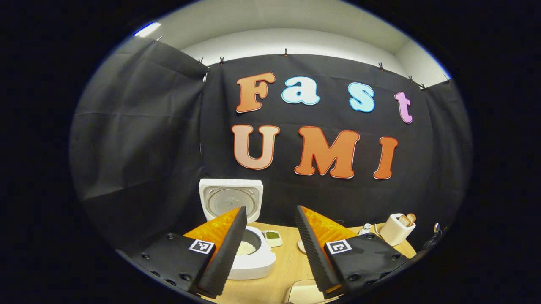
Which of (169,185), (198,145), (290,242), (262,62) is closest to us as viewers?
(290,242)

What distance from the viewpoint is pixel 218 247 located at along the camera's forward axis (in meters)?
0.066

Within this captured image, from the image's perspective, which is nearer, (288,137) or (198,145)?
(288,137)

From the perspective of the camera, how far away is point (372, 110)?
22.24 inches

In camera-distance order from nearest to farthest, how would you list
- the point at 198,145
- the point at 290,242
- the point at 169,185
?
the point at 290,242 → the point at 169,185 → the point at 198,145

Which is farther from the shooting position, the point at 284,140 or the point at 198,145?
the point at 198,145

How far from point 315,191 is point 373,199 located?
39.7cm

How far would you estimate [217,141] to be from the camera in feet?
3.110

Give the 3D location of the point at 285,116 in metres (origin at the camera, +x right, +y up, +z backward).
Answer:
(0.084, 0.238, -0.741)

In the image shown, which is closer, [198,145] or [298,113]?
[298,113]

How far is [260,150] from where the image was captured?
815 mm

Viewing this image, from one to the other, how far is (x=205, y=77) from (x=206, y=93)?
0.225 m

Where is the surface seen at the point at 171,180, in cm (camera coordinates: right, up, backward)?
(-62.8, -19.2, -67.5)

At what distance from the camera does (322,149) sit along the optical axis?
673 mm

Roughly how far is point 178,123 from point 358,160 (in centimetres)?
112.0

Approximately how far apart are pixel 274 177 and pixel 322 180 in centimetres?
28.0

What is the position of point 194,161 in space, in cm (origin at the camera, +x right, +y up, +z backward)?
(-57.3, -7.2, -89.5)

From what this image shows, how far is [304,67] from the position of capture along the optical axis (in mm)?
676

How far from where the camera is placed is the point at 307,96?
0.689m

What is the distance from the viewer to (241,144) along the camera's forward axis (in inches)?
33.95

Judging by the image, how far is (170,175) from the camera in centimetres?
66.5

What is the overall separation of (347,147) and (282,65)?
718 millimetres

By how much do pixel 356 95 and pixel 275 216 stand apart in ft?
3.233
